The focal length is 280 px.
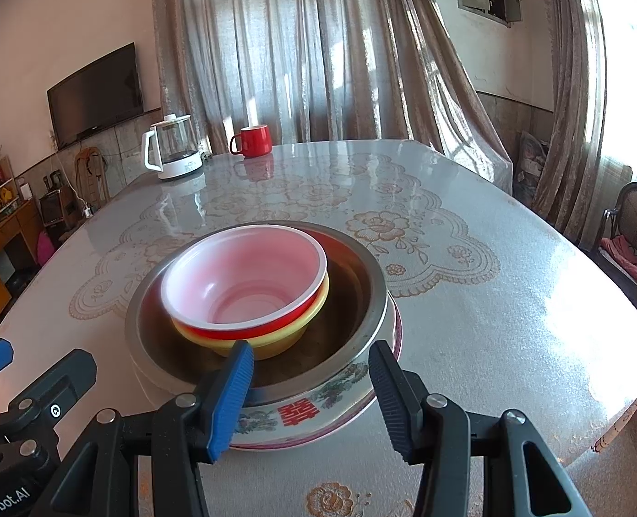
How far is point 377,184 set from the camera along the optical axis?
20.58 inches

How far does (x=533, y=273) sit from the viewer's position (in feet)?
0.92

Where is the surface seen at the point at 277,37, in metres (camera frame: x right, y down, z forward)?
(-0.251, -1.440, 1.401)

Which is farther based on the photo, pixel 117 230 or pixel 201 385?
pixel 117 230

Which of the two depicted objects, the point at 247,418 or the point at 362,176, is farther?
the point at 362,176

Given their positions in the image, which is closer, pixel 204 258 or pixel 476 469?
pixel 476 469

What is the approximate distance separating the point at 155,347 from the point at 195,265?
0.08 meters

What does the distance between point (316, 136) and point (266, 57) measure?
0.68 meters

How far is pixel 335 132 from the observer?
1.81 metres

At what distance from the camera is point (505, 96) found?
1.79 meters

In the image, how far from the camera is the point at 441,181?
533mm

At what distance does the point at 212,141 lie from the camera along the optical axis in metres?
1.81

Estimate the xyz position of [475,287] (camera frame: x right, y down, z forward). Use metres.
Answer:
(0.168, 0.029, 0.268)

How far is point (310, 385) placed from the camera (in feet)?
0.40

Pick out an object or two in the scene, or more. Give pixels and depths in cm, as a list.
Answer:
- plate (306,410): 13.9 cm
- red bowl (243,281): 23.2 cm

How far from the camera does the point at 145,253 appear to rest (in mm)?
364

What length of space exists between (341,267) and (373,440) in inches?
5.00

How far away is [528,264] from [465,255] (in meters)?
0.10
